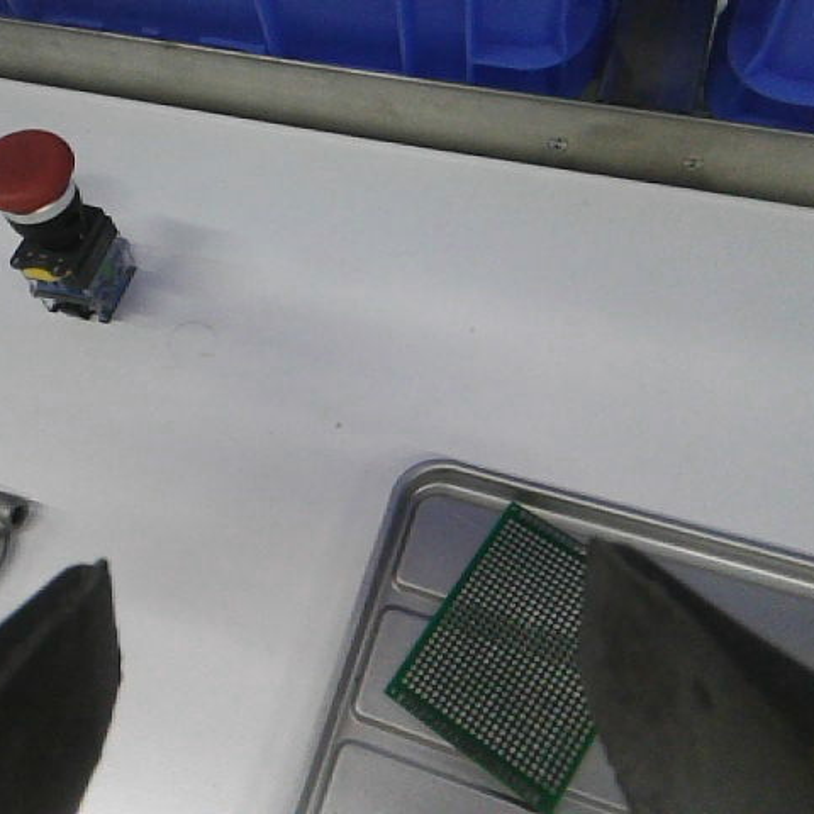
**Question:** How far forward must the end effector still travel before its fingertips draw even with the tray @ column 380, row 763? Tell me briefly.
**Answer:** About 10.4 centimetres along the axis.

**Question:** To line the tool tip up with the tray @ column 380, row 763, do you move up or down in the image? Tell me briefly.
**Answer:** It's down.

**Question:** Sideways adjustment for the tray @ column 380, row 763? Tell me briefly.
**Answer:** Approximately 1.1 centimetres to the right.

